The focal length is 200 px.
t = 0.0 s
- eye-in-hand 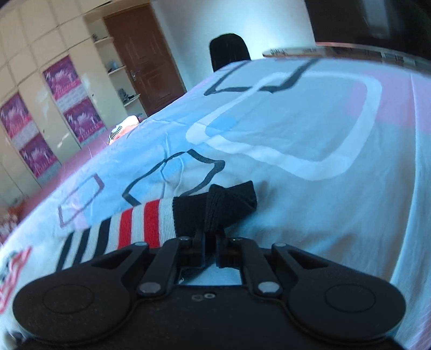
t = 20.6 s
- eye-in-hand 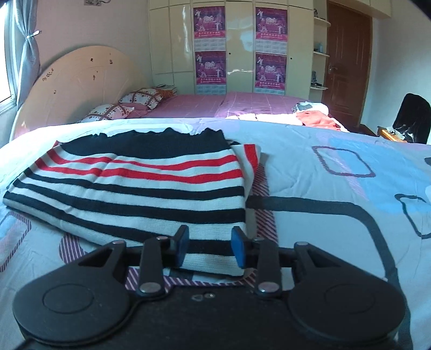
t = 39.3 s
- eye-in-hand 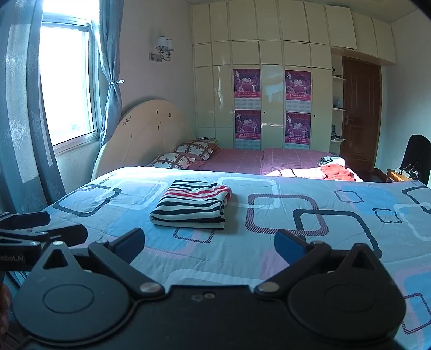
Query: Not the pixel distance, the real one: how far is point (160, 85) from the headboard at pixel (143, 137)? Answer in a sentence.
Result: As the crow flies, point (160, 85) to the headboard at pixel (143, 137) is 27.3 in.
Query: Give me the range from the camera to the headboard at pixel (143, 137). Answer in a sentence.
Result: The distance between the camera and the headboard at pixel (143, 137) comes out to 66.3 in.
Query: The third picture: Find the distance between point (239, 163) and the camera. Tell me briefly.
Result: Point (239, 163) has a depth from the camera of 79.5 in.
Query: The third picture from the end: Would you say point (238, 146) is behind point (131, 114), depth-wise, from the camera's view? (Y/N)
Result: N.
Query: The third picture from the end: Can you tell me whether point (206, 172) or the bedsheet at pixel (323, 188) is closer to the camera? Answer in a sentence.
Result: Of point (206, 172) and the bedsheet at pixel (323, 188), the lower depth value goes to the bedsheet at pixel (323, 188).
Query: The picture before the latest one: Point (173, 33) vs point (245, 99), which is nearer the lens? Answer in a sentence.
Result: The nearer to the camera, of point (173, 33) and point (245, 99), is point (245, 99).
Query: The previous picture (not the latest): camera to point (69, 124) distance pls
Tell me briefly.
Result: The z-distance from the camera to point (69, 124) is 45.0 in.
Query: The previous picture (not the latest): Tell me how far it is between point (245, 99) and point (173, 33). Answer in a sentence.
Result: A straight line from point (245, 99) to point (173, 33) would be 55.7 in long.
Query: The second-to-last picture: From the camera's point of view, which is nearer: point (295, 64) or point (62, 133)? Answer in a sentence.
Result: Of the two, point (295, 64) and point (62, 133), the one nearest the camera is point (62, 133).
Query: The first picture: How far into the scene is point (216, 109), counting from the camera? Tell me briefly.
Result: The camera sees point (216, 109) at a depth of 12.9 in.
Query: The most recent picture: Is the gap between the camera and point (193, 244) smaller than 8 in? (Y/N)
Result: N.
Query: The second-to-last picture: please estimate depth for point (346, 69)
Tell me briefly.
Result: The range from the camera to point (346, 69) is 86.8 in.
